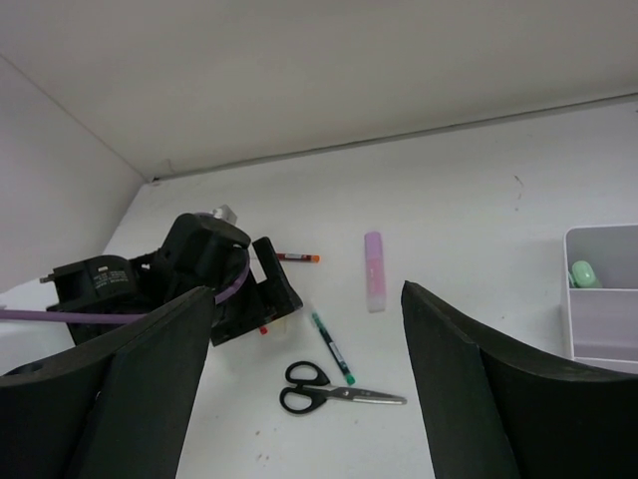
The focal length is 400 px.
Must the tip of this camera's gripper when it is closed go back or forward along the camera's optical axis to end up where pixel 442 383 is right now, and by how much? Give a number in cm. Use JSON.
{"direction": "back", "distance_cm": 4.8}

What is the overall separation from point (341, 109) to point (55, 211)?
2.094 ft

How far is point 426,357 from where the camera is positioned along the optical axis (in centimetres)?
11.6

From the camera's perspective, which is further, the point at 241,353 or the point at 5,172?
the point at 5,172

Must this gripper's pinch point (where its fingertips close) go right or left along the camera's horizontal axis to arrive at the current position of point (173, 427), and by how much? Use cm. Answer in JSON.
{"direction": "left", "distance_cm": 3.6}

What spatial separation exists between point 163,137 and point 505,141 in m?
0.684

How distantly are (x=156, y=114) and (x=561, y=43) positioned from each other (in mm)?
718

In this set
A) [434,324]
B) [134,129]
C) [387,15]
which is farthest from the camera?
[134,129]

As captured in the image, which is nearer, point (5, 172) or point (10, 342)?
point (10, 342)

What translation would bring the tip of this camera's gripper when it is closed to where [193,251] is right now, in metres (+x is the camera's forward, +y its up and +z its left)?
(0.204, 0.010, 0.109)

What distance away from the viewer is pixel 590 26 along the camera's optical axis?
1.614 feet

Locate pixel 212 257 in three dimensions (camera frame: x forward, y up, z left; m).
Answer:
(0.356, -0.014, 0.098)

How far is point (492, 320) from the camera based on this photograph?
0.445 metres

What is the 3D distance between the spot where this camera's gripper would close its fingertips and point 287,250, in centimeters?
49.2

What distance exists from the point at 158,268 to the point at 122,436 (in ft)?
1.016

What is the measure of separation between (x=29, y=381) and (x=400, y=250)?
0.512m

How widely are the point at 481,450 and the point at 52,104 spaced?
3.385 ft

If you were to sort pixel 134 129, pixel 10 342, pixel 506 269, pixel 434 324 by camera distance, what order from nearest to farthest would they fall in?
1. pixel 434 324
2. pixel 10 342
3. pixel 506 269
4. pixel 134 129

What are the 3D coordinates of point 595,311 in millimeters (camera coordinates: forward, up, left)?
(335, -60, -236)

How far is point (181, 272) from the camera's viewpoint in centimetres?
35.6

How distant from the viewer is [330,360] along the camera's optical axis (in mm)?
499

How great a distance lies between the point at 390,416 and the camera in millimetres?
432

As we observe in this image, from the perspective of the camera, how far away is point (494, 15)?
19.85 inches

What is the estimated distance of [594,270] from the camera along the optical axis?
356mm

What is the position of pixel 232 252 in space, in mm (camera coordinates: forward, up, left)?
(370, -10, 83)

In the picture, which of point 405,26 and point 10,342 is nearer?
point 10,342

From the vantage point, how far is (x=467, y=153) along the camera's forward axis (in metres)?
0.600
